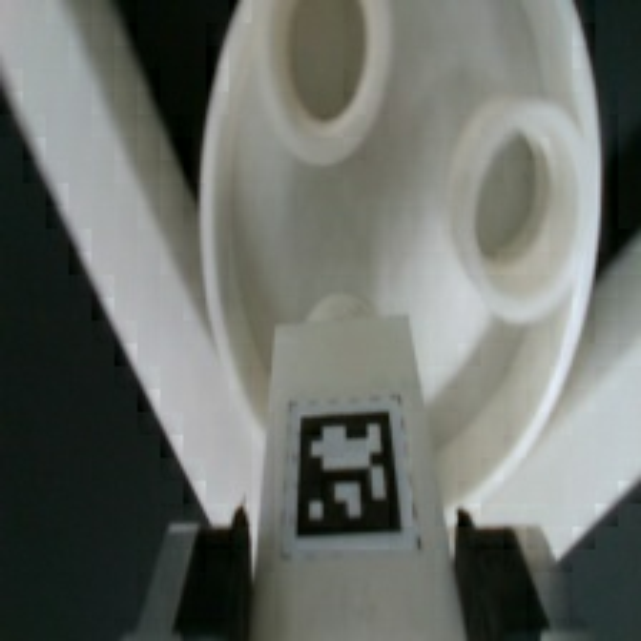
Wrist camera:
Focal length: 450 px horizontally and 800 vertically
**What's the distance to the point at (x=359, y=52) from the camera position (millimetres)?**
It's 131 millimetres away.

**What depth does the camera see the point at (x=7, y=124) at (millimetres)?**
Estimated at 148 millimetres.

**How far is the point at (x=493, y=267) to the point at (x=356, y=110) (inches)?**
Just about 1.9 inches.

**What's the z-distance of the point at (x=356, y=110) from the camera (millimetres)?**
131 millimetres.

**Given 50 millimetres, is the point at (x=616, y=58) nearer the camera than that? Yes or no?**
no

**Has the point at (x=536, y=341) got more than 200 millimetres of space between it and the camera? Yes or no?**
no

